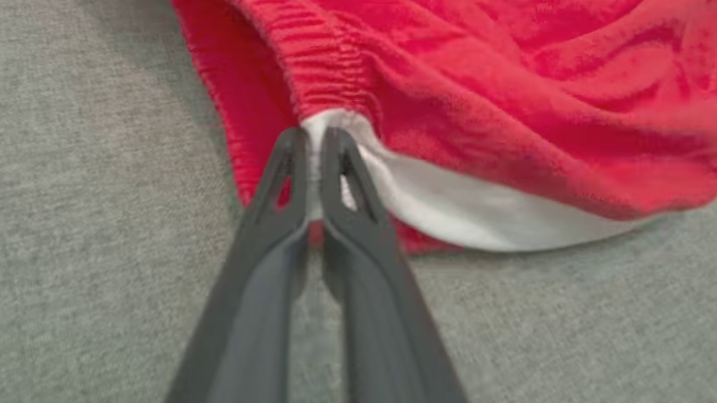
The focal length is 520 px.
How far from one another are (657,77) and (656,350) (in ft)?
0.271

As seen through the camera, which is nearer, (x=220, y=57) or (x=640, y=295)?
(x=220, y=57)

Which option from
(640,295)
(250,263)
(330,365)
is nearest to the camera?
(250,263)

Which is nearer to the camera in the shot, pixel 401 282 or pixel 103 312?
pixel 401 282

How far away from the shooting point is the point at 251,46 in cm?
13.2

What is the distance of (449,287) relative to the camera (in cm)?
13.7

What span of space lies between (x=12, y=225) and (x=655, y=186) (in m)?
0.163

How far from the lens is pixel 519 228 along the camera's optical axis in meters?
0.141

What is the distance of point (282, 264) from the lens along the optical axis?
0.243 feet

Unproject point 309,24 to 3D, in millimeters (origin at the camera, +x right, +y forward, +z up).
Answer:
(-12, 118, 42)

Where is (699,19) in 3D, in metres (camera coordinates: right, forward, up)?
(0.118, 0.184, 0.063)

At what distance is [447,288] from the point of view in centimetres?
13.7

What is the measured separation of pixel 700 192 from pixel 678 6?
0.067 metres

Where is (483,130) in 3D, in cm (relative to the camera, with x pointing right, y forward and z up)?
(2.9, 12.3, 1.7)

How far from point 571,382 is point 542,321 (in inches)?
0.58

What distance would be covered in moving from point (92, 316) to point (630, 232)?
0.148 meters

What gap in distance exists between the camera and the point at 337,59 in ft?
0.385

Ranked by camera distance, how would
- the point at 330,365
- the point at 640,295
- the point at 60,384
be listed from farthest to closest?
the point at 640,295 → the point at 330,365 → the point at 60,384

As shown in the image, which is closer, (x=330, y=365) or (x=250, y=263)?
(x=250, y=263)

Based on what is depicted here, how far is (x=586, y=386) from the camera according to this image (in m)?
0.140

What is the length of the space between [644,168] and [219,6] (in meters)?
0.126

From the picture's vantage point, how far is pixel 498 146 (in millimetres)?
125

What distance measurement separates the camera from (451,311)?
134mm
